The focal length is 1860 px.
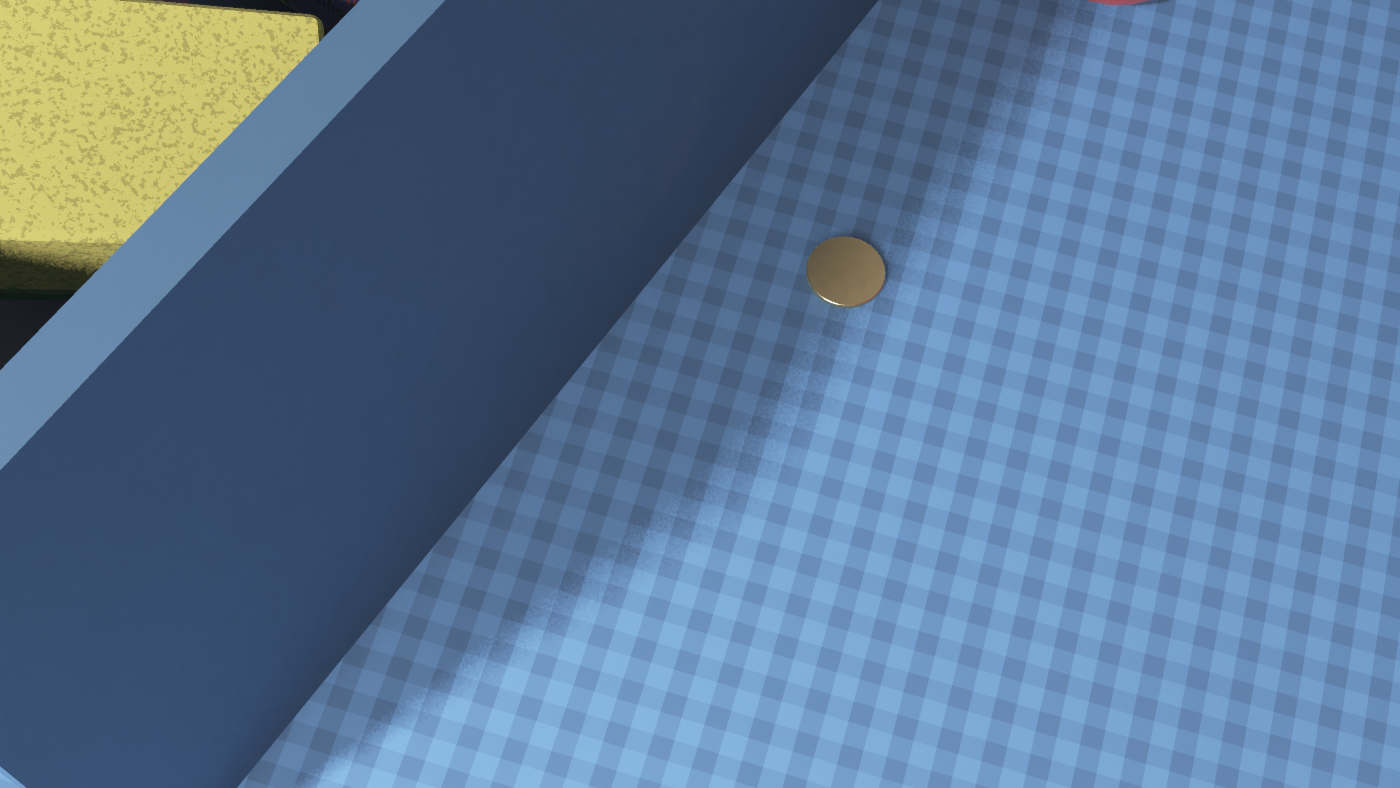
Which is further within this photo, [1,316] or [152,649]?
[1,316]

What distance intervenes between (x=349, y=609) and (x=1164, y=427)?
24.9cm

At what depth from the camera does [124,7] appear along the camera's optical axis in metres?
0.450

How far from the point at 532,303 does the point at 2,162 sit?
5.41 inches

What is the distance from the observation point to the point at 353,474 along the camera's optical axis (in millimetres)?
450

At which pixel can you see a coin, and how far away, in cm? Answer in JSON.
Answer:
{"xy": [845, 272], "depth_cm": 58.0}

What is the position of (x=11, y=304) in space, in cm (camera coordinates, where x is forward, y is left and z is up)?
(56.3, 20.9, 2.7)

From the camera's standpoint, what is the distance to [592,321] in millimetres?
550

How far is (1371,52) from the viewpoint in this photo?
627 millimetres

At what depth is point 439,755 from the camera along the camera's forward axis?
0.513 meters

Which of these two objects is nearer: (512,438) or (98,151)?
(98,151)

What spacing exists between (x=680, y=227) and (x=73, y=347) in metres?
0.279

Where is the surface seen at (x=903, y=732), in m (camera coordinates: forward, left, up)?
(0.521, -0.057, -0.095)

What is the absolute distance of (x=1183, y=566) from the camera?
21.48 inches

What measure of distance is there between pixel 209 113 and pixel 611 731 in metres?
0.199

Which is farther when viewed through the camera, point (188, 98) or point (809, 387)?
point (809, 387)

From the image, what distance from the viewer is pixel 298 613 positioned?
47.2cm

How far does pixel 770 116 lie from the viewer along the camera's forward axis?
23.34 inches
